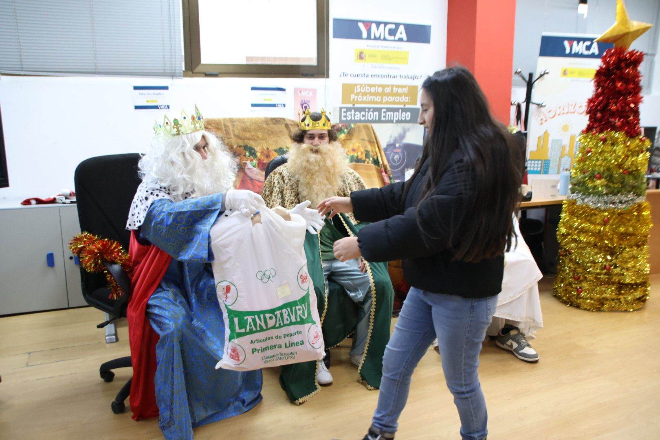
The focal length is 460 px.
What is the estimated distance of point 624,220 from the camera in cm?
326

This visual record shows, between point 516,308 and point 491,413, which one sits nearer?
point 491,413

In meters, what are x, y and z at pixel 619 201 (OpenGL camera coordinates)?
(2.02, 0.13, -3.23)

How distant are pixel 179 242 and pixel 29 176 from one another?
87.7 inches

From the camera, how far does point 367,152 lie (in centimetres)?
372

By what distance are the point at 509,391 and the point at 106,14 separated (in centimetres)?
360

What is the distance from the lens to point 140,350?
1945mm

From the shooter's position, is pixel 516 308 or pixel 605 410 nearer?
pixel 605 410

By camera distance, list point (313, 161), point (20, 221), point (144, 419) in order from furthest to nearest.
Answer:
point (20, 221)
point (313, 161)
point (144, 419)

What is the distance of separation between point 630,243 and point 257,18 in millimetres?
3284

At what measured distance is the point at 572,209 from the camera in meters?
3.45

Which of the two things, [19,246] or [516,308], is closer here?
[516,308]

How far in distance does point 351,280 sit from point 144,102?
223 centimetres

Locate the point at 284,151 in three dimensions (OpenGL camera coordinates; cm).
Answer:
(-36, 53, -361)

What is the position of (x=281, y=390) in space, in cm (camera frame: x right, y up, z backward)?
(-25, -88, -238)

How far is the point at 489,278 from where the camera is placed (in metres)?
1.41

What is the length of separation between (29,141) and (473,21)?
11.9 feet

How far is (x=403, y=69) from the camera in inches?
166

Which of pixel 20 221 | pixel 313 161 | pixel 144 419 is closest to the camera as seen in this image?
pixel 144 419

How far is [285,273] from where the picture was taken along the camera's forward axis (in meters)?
1.86

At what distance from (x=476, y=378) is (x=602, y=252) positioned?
233 cm

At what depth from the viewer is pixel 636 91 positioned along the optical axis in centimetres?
312

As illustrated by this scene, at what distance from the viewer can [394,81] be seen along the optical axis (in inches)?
165
